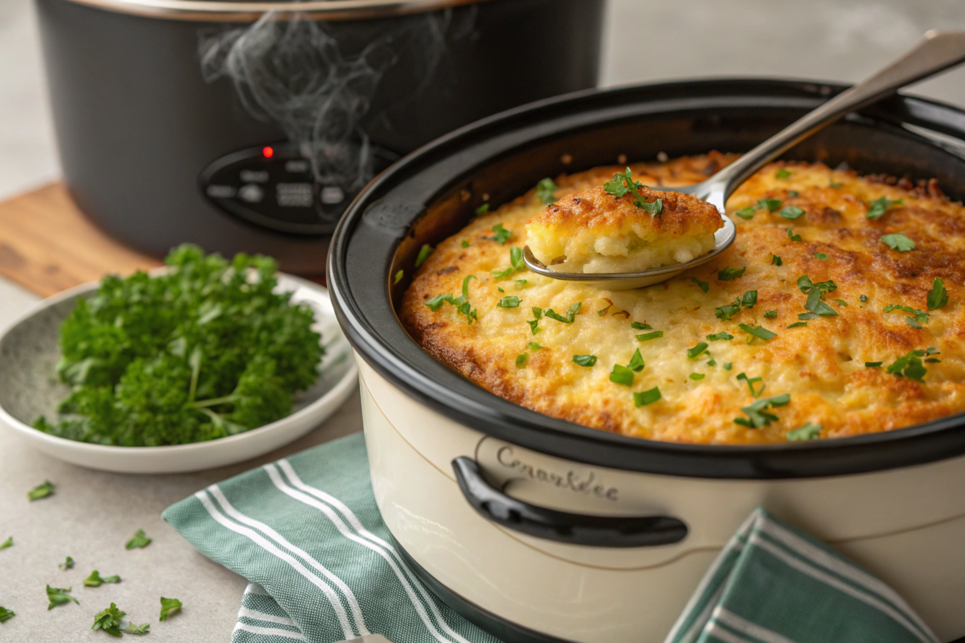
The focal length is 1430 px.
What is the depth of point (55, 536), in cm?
68.4
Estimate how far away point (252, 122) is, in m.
0.813
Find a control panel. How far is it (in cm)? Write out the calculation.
Position in the image: (279, 189)
Edge pixels: (200, 181), (352, 196)
Span in the image = sqrt((352 - 200)**2 + (196 - 181)**2) = 153 px
Actual span ~ 9.0 cm
Depth = focal length * actual span / span in the image = 1430 * 9.0 / 153 = 84.1 cm
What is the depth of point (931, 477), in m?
0.522
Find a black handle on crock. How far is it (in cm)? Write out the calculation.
Position in the image: (563, 520)
Edge pixels: (462, 493), (682, 539)
Span in the image = sqrt((682 - 462)**2 + (539 - 493)**2) = 225 px
Actual span ~ 8.3 cm
Depth = focal length * actual span / span in the image = 1430 * 8.3 / 225 = 52.8 cm
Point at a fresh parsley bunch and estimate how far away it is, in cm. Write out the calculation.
Position in the image: (185, 354)
Edge pixels: (37, 421), (311, 319)
Span in the image = sqrt((311 - 37)**2 + (421 - 319)**2) = 292 px
Actual span ~ 15.3 cm
Depth = focal length * actual span / span in the image = 1430 * 15.3 / 292 = 74.9 cm
